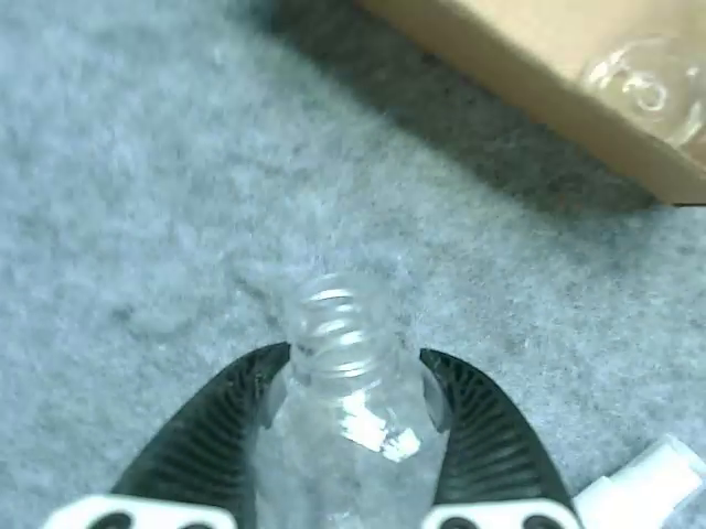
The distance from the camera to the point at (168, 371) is 161 mm.
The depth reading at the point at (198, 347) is 160 mm.
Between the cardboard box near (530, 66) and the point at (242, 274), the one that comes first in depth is the cardboard box near (530, 66).
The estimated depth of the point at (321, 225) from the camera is 157 mm.
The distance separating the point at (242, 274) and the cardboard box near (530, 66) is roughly 101 mm.
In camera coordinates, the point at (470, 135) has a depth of 154 mm.
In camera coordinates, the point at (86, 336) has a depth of 160 mm.
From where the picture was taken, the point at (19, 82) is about 152 mm away.
